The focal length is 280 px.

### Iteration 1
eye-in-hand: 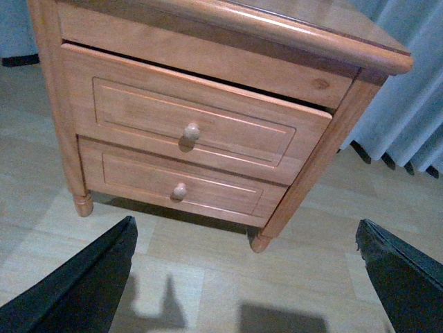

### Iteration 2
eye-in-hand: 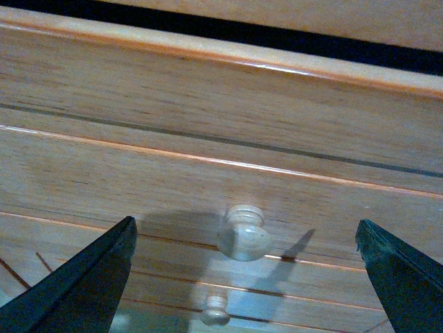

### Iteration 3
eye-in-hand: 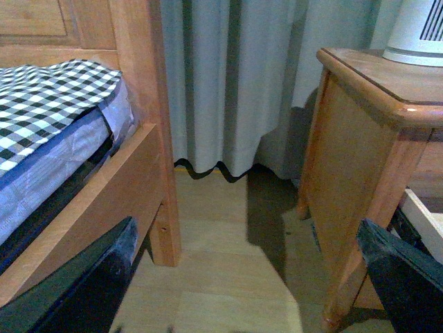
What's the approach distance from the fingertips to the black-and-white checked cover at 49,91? 257 millimetres
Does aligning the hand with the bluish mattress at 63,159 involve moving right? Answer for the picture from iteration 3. no
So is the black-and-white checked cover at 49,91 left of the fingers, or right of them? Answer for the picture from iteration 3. left
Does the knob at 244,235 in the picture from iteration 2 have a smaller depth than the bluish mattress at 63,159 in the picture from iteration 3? yes
